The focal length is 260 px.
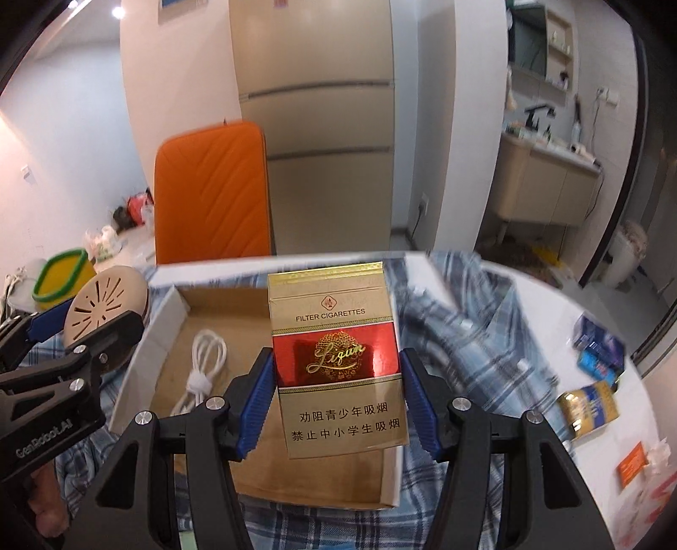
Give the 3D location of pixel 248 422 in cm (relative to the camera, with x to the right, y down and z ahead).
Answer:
(-2.8, 4.3, 7.0)

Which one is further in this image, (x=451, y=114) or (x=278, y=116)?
(x=451, y=114)

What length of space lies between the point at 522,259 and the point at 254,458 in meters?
1.882

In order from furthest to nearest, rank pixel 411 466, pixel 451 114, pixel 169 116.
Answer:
pixel 169 116
pixel 451 114
pixel 411 466

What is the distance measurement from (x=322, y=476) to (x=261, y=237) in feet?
1.406

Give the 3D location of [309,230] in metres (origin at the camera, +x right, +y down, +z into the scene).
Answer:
(-0.117, -0.222, 1.037)

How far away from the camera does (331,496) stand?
0.146 meters

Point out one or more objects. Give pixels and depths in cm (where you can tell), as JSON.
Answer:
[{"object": "coiled white cable", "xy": [203, 368]}, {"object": "desk", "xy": [540, 303], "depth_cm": 27.1}, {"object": "glossy gold-and-red cigarette pack", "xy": [334, 360], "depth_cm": 10.7}, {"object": "shallow cardboard box", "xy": [167, 334], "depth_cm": 23.7}]

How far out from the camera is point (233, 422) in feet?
0.216

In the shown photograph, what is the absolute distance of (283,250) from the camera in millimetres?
1104

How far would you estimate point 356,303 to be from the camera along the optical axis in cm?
11.5

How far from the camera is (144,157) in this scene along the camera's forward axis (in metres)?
1.148

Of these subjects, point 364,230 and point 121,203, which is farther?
point 121,203

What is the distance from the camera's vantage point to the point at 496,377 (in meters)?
0.182

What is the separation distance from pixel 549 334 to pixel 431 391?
0.276 m

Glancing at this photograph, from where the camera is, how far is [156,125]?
102.6 cm

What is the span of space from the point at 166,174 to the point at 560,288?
2.046 m

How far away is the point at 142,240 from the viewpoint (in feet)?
6.286
